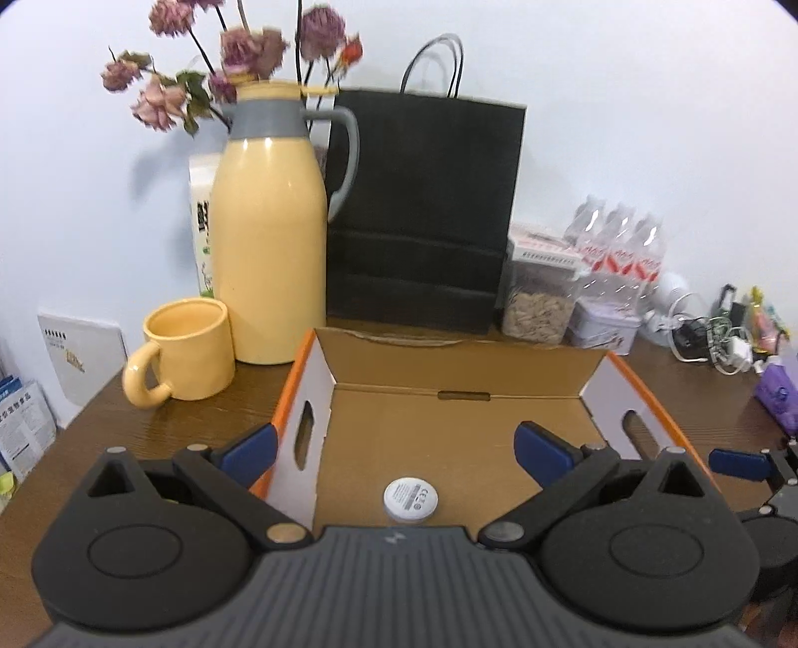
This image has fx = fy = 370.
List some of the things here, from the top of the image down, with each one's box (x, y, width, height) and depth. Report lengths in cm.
dried rose: [300, 4, 45, 58]; 30.5 cm
dried rose: [221, 27, 39, 49]; 29.4 cm
dried rose: [250, 28, 39, 52]; 30.7 cm
dried rose: [333, 33, 30, 47]; 29.4 cm
dried rose: [208, 70, 29, 33]; 32.9 cm
dried rose: [131, 75, 56, 57]; 30.6 cm
yellow thermos jug: [208, 81, 151, 283]; 34.5 cm
black paper bag: [326, 90, 200, 242]; 49.1 cm
clear plastic bottle: [563, 195, 42, 50]; 53.8 cm
clear plastic bottle: [601, 203, 38, 104]; 55.8 cm
clear plastic bottle: [629, 213, 37, 75]; 53.5 cm
clear plastic food container: [502, 224, 86, 121]; 47.0 cm
yellow mug: [122, 298, 113, 110]; 31.9 cm
cardboard box: [252, 328, 445, 209]; 35.8 cm
white round puck: [384, 477, 54, 47]; 26.0 cm

